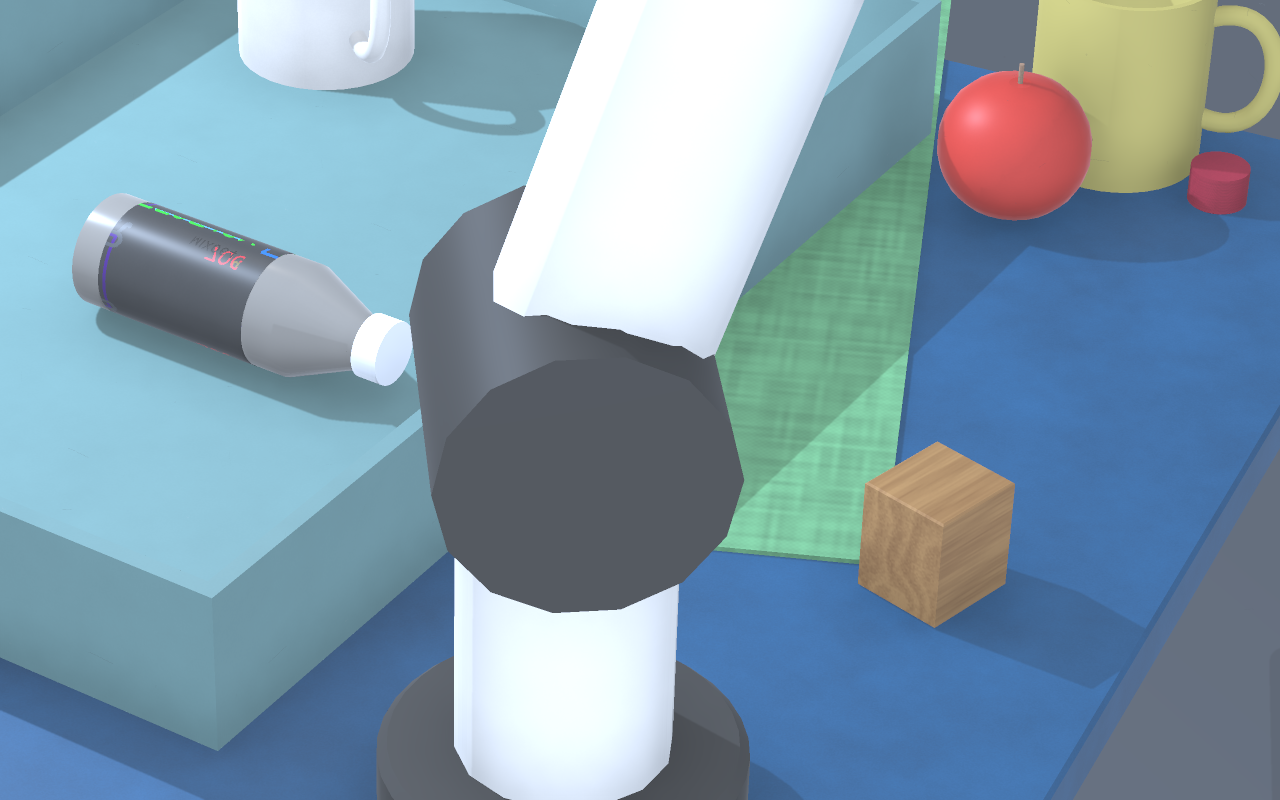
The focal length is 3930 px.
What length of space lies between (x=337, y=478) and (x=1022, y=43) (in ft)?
6.934

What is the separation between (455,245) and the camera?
4.723 feet

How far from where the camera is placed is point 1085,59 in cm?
191.2

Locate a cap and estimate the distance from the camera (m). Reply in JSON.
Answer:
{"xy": [1218, 182], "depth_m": 1.921}

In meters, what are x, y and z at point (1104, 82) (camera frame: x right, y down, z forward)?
(0.226, -0.155, 1.914)

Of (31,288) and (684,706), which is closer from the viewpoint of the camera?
(684,706)

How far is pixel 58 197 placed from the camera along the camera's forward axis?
190.2 cm

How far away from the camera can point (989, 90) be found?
74.43 inches

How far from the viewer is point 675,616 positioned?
1.473 metres

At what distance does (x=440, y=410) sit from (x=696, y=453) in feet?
0.299

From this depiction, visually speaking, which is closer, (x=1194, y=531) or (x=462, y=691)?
(x=462, y=691)

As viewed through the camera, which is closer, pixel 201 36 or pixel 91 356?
pixel 91 356

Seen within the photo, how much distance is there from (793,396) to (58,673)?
0.378m

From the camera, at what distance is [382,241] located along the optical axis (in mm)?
1877

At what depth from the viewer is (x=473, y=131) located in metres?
1.968

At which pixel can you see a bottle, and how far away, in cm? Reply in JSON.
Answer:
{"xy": [232, 294], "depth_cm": 175.2}

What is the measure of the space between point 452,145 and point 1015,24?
175.8cm

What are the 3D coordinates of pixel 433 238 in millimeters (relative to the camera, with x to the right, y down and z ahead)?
(-99, -77, 1881)

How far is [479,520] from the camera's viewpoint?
138.0 cm
